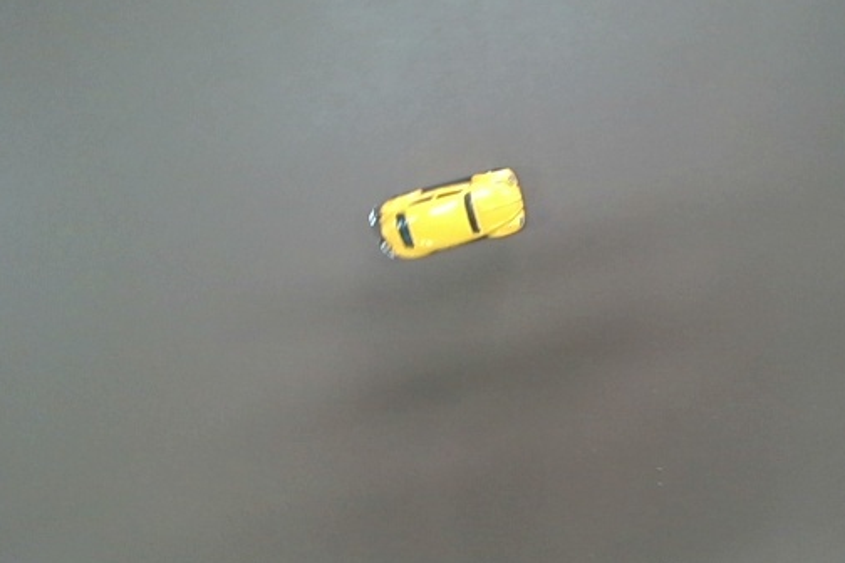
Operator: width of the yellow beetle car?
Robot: 4.7 cm.
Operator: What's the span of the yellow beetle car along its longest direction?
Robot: 11.0 cm.
